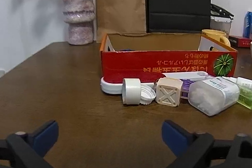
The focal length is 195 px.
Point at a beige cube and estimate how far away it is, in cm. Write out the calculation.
Position in the image: (168, 95)
Endpoints: (166, 105), (170, 78)
Size in pixels = sqrt((170 - 166)^2 + (105 - 78)^2) = 27 px
Real size: about 4.8 cm
Distance from the camera = focal length * real size / size in pixels = 195 * 4.8 / 27 = 34.7 cm
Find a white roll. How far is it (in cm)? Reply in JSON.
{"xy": [131, 90], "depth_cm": 31.8}
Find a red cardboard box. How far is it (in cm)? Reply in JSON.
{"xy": [163, 65], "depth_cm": 41.0}
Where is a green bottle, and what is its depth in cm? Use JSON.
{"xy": [248, 99], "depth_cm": 28.8}
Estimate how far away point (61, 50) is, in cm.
71.8
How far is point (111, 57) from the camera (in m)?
0.41
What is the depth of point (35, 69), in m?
0.53
